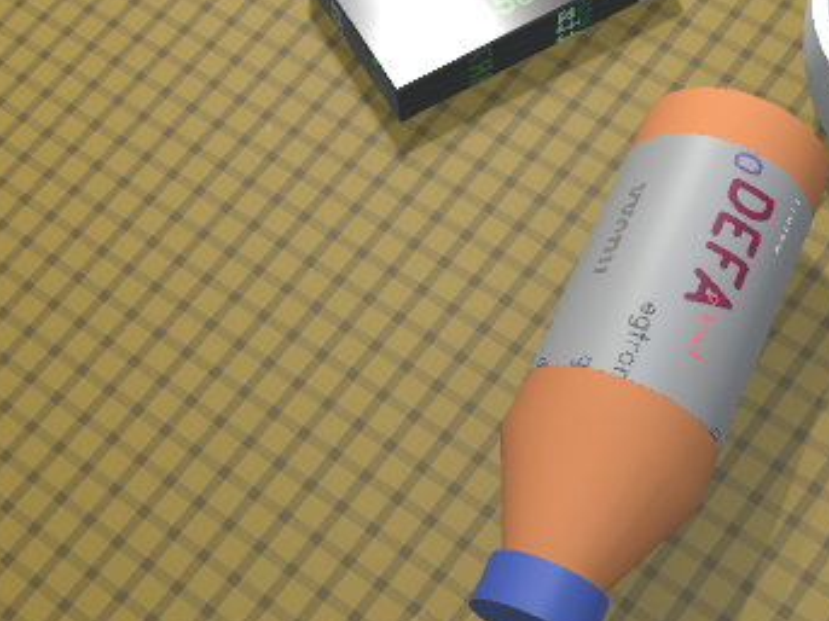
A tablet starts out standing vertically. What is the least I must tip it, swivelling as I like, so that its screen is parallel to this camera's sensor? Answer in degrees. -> 62
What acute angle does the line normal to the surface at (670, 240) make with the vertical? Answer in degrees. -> 7
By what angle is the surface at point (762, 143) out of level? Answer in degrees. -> 18
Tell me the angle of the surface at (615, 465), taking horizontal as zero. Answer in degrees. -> 28
